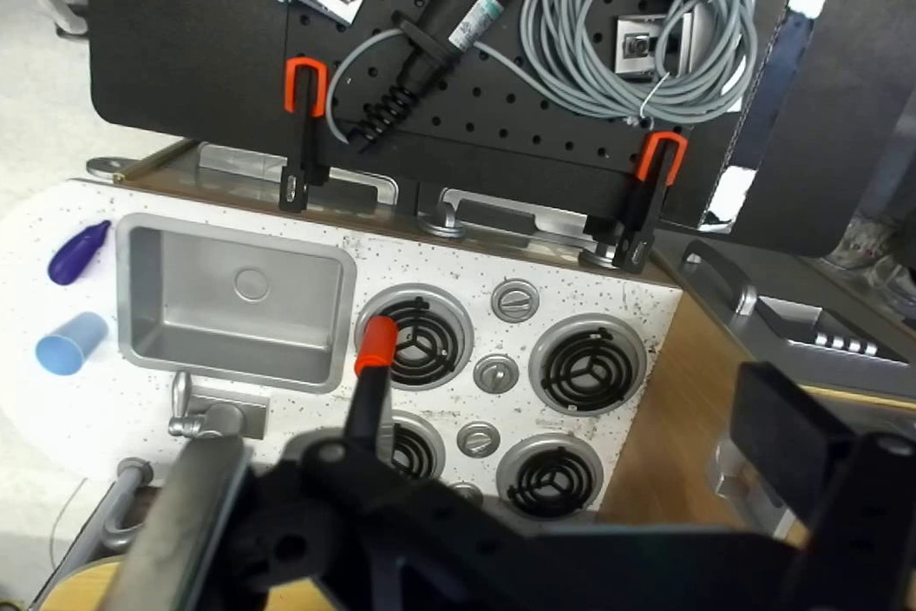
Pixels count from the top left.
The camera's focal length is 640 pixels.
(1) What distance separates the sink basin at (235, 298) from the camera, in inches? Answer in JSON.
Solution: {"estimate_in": 30.4}
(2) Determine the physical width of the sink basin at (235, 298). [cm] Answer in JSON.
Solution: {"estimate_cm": 25.7}
